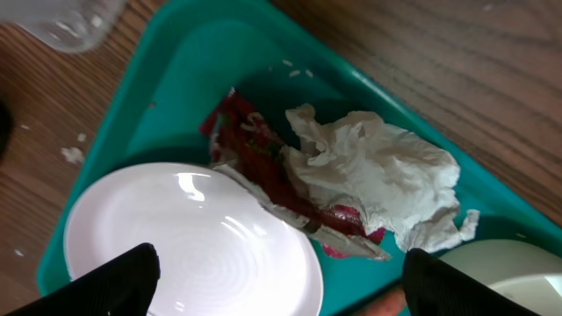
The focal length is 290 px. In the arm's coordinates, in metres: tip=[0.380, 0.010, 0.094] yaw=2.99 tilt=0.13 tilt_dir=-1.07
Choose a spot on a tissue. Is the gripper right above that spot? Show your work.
Tissue: pixel (363, 166)
Spot straight below the gripper: (288, 187)
Error right in the image: about 0.037 m
Error up in the image: about 0.013 m
Image right, in the arm's axes = (cos(yaw), sin(yaw)) = (cos(2.99), sin(2.99)) = (-0.989, 0.151)
Image up, in the arm's axes = (-sin(yaw), cos(yaw)) = (-0.151, -0.989)
Move = error right * image right + error up * image up = 0.037 * (-0.989, 0.151) + 0.013 * (-0.151, -0.989) = (-0.039, -0.007) m
Target = tip + move = (0.380, 0.010) + (-0.039, -0.007) = (0.341, 0.003) m
Length of the move = sqrt((-0.039)^2 + (-0.007)^2) = 0.040 m
Lined up (within 0.02 m)? 0.040 >= 0.02, so no
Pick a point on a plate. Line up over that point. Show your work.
Plate: pixel (241, 266)
Spot straight below the gripper: (288, 187)
Error right in the image: about -0.036 m
Error up in the image: about -0.086 m
Image right, in the arm's axes = (cos(yaw), sin(yaw)) = (cos(2.99), sin(2.99)) = (-0.989, 0.151)
Image up, in the arm's axes = (-sin(yaw), cos(yaw)) = (-0.151, -0.989)
Move = error right * image right + error up * image up = -0.036 * (-0.989, 0.151) + (-0.086) * (-0.151, -0.989) = (0.049, 0.080) m
Target = tip + move = (0.380, 0.010) + (0.049, 0.080) = (0.429, 0.090) m
Length of the move = sqrt(0.049^2 + 0.080^2) = 0.094 m
Lined up before the move (within 0.02 m)? 0.094 >= 0.02, so no
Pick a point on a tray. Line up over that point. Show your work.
Tray: pixel (213, 40)
Spot straight below the gripper: (288, 187)
Error right in the image: about -0.045 m
Error up in the image: about 0.071 m
Image right, in the arm's axes = (cos(yaw), sin(yaw)) = (cos(2.99), sin(2.99)) = (-0.989, 0.151)
Image up, in the arm's axes = (-sin(yaw), cos(yaw)) = (-0.151, -0.989)
Move = error right * image right + error up * image up = -0.045 * (-0.989, 0.151) + 0.071 * (-0.151, -0.989) = (0.034, -0.077) m
Target = tip + move = (0.380, 0.010) + (0.034, -0.077) = (0.414, -0.067) m
Length of the move = sqrt(0.034^2 + (-0.077)^2) = 0.084 m
Lined up before the move (within 0.02 m)? 0.084 >= 0.02, so no
